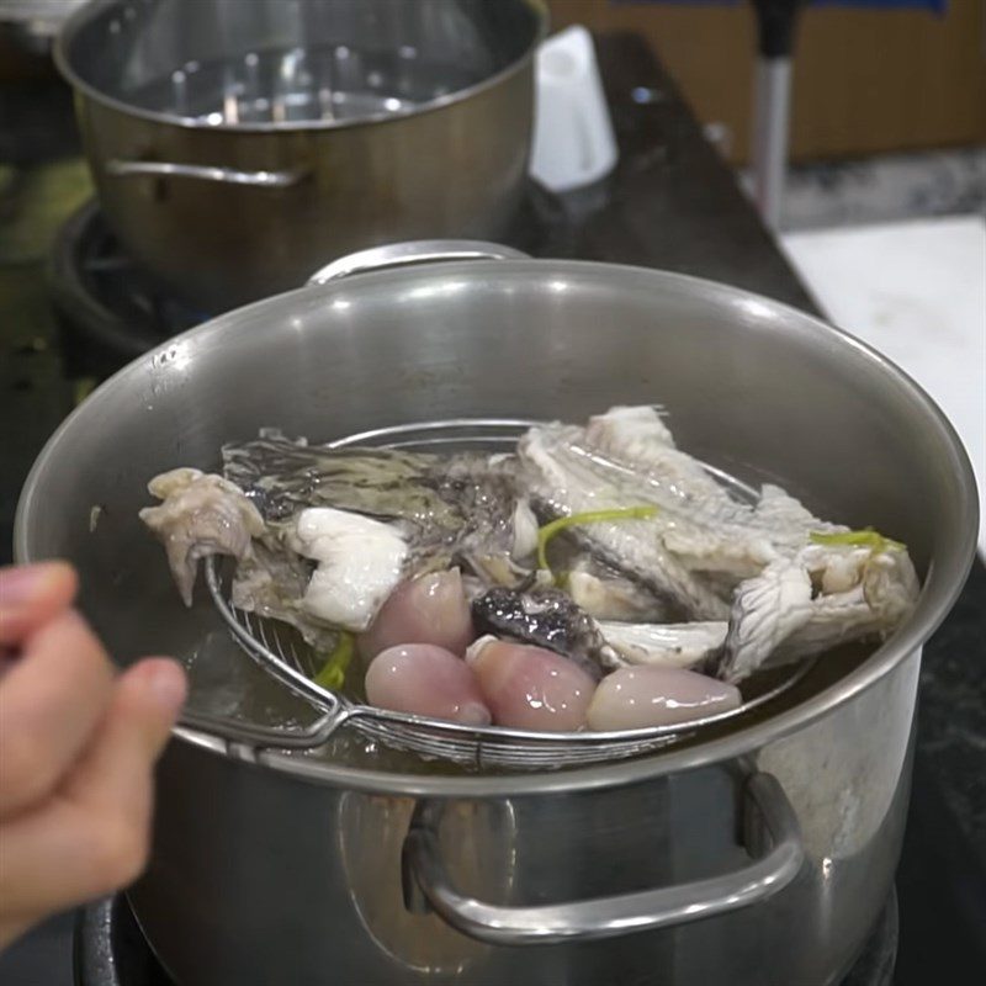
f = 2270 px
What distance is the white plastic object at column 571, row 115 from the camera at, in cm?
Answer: 124.6
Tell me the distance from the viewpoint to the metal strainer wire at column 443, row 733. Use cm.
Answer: 75.3
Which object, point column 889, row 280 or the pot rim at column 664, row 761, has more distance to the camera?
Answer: point column 889, row 280
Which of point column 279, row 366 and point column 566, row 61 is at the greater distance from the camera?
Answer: point column 566, row 61
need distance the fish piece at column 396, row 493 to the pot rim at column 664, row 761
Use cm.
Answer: 24.5
